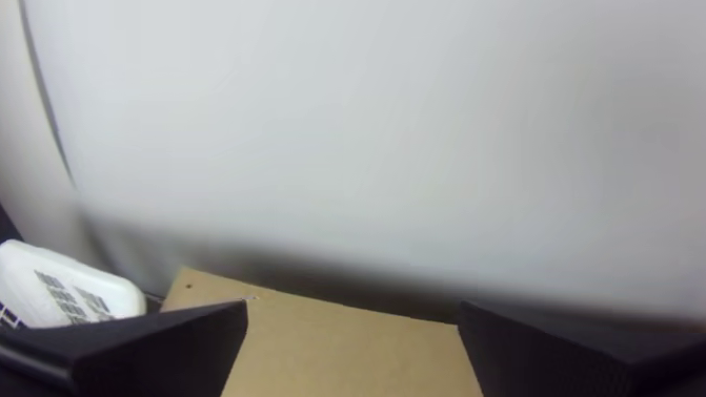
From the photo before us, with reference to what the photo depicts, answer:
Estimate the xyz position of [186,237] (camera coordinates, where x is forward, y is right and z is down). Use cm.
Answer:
(59.6, -29.6, 6.7)

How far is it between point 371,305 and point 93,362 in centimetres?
61.4

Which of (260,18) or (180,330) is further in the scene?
(260,18)

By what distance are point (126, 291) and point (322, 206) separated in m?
0.287

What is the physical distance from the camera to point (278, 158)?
456 mm

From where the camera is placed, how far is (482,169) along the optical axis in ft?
1.371

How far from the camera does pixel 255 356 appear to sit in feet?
1.248

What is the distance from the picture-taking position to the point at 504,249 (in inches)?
19.49

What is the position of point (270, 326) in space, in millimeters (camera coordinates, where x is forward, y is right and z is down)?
(412, -99, 154)

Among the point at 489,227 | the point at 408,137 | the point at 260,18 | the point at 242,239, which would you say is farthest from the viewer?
the point at 242,239

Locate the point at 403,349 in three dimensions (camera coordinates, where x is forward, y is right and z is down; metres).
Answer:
(0.411, 0.062, 0.183)

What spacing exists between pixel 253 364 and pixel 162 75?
373 mm

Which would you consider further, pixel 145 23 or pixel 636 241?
pixel 636 241

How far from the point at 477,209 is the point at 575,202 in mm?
139

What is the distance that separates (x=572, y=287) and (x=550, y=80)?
375 millimetres

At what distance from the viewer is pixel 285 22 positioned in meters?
0.342

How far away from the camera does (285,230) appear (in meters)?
0.539

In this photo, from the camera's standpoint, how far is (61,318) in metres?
0.507

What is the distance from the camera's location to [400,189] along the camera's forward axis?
45.9cm

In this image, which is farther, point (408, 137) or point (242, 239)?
point (242, 239)

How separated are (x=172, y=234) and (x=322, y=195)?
0.316 metres

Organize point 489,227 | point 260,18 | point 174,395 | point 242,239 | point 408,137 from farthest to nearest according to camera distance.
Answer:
1. point 242,239
2. point 489,227
3. point 408,137
4. point 260,18
5. point 174,395

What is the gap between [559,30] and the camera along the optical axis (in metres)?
0.293
